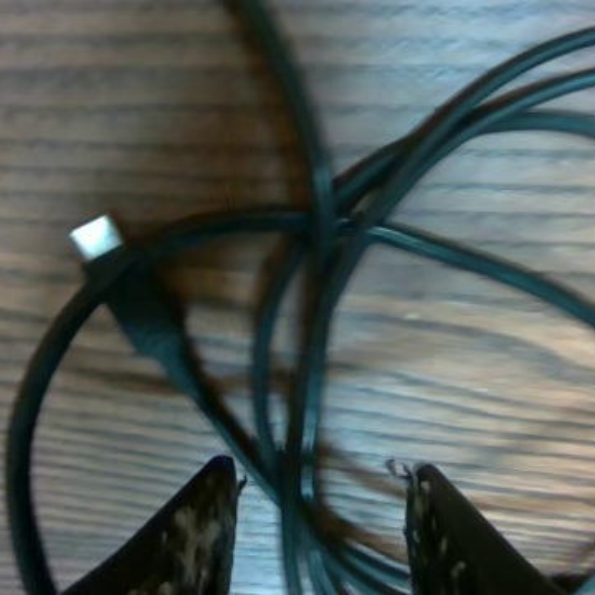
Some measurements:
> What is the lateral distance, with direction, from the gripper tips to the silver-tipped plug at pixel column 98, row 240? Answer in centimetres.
left by 4.7 cm
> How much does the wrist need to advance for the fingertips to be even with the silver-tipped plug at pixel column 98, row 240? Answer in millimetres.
34 mm
